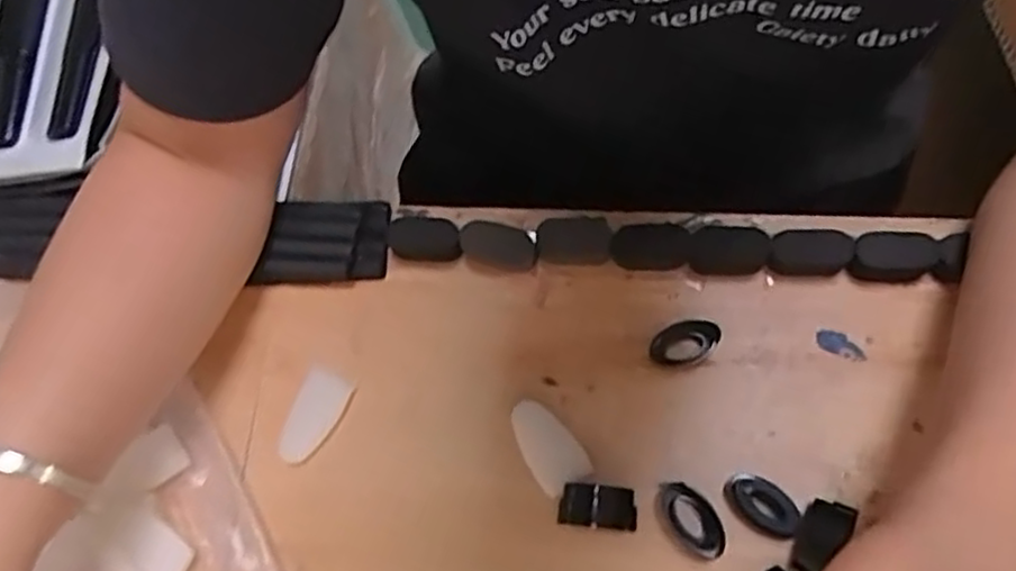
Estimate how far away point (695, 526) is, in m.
0.315
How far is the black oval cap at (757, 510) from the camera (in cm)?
32.7
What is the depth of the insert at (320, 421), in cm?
35.9
